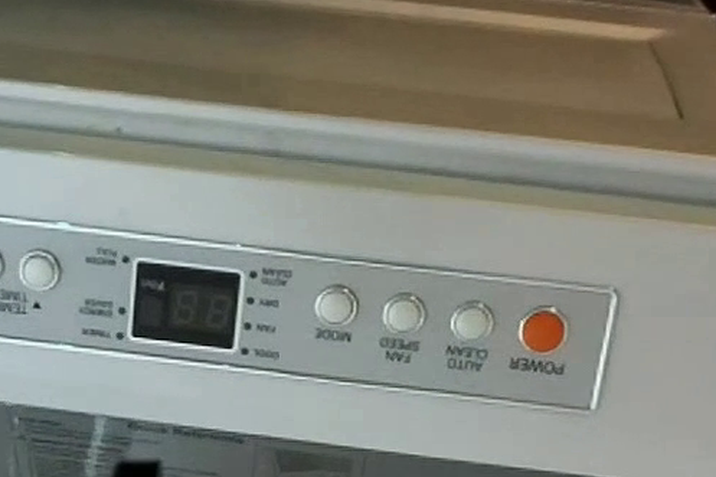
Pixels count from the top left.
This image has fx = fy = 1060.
(1) How much jaw opening does the small display at [186, 304] require?
Solution: About 4.0 cm.
(2) Could you tell me how far apart the orange-red power button at [543, 330] and the small display at [186, 304] really are?
Solution: About 13.4 cm.
